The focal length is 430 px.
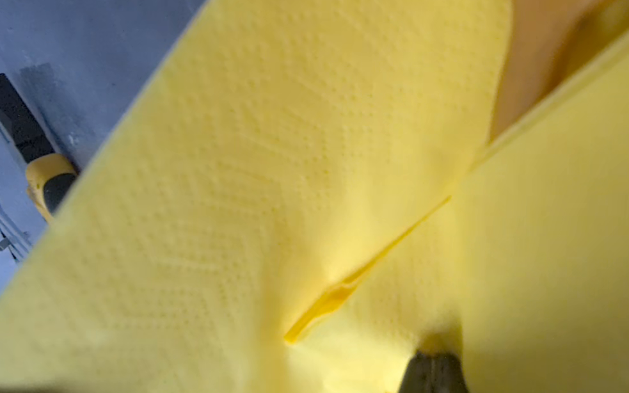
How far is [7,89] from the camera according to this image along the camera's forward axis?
261 mm

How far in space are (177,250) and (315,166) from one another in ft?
0.08

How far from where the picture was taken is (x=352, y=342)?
0.314 ft

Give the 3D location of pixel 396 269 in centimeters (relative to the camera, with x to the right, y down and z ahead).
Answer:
(1.6, 1.3, 8.4)

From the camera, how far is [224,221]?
0.08 metres

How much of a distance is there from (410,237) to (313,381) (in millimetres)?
47

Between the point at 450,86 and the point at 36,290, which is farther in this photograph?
the point at 36,290

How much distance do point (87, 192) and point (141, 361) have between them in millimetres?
32

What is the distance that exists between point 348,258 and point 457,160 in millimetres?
30

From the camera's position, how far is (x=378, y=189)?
76 mm

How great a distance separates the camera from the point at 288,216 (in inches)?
3.16

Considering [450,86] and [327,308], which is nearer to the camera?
[450,86]

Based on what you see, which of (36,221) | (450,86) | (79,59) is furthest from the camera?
(36,221)

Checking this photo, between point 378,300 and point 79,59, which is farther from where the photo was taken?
point 79,59

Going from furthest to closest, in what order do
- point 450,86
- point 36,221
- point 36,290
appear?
point 36,221, point 36,290, point 450,86

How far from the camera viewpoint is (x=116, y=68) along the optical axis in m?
0.16

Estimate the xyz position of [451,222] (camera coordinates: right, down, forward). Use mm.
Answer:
(24, 4, 72)

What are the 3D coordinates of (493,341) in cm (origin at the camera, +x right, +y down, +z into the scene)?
(2.9, 2.2, 6.7)

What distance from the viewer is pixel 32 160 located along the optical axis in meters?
0.25

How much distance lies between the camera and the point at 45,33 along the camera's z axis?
20.2 centimetres

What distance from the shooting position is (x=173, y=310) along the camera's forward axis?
0.09 meters
